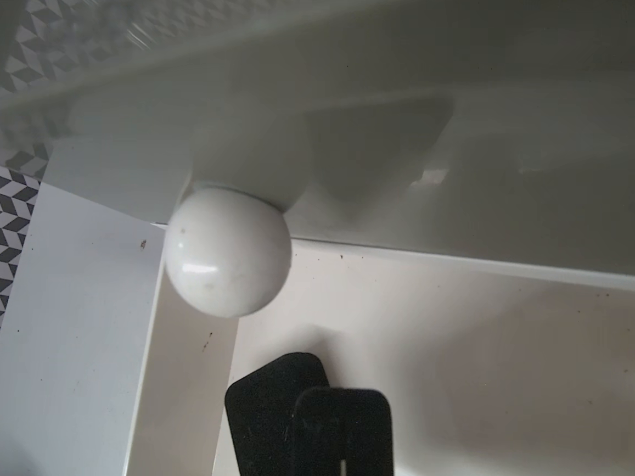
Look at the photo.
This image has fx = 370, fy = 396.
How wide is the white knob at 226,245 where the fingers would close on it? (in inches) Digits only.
1.0
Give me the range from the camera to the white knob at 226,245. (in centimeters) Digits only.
7.3
